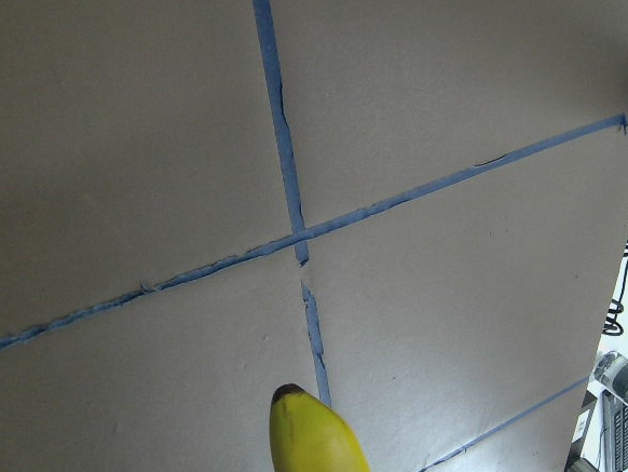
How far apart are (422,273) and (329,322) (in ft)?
0.31

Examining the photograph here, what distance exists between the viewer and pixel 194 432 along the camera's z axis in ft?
1.34

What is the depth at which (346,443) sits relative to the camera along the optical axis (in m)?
0.18

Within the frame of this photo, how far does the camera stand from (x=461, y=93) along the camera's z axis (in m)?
0.37

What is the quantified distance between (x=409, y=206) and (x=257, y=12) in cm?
19.0

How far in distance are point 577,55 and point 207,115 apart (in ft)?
1.01

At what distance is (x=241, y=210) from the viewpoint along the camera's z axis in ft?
1.09

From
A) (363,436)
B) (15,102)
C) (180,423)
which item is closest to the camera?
(15,102)

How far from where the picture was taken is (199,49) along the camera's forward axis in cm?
27.5

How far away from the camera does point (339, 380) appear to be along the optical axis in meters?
0.46

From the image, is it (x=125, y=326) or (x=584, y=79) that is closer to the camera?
(x=125, y=326)

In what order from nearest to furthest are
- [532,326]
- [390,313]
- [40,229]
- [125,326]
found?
1. [40,229]
2. [125,326]
3. [390,313]
4. [532,326]

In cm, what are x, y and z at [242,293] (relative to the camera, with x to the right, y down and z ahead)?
(-5.2, 4.1, 36.5)

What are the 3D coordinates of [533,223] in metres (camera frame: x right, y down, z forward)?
(0.212, -0.013, 0.481)

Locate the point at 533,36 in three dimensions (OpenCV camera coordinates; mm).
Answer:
(166, -151, 374)

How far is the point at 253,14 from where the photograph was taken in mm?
279

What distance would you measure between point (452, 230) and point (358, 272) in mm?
95

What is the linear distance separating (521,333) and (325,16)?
1.400 feet

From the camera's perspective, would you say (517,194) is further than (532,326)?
No

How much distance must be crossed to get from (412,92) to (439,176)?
3.10 inches

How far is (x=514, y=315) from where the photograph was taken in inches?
21.33

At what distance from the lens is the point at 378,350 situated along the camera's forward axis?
46.5 centimetres

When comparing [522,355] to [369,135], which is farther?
[522,355]
